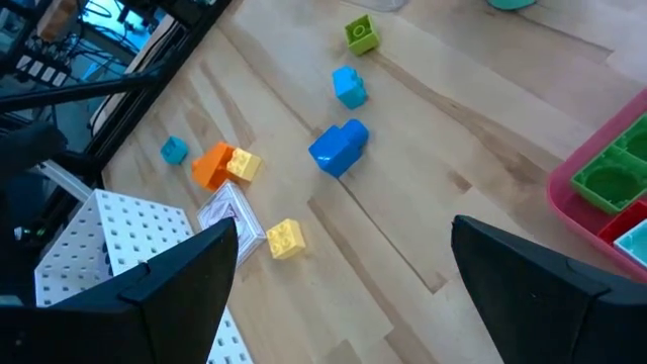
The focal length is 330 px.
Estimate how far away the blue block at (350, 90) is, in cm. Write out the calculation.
Physical size ≈ 4.3 cm
Edges: (343, 67), (355, 107)
Size in pixels = √((355 − 343)² + (107 − 67)²) = 42 px
Depth = focal length × physical size ÷ size in pixels = 330 × 4.3 ÷ 42 = 33.8 cm
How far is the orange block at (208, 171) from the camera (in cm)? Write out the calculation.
Physical size ≈ 5.8 cm
Edges: (196, 181), (231, 156)
Size in pixels = √((231 − 196)² + (181 − 156)²) = 43 px
Depth = focal length × physical size ÷ size in pixels = 330 × 5.8 ÷ 43 = 44.5 cm
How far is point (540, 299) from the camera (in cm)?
7.0
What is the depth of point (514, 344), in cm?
7.9
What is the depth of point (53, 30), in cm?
127.4
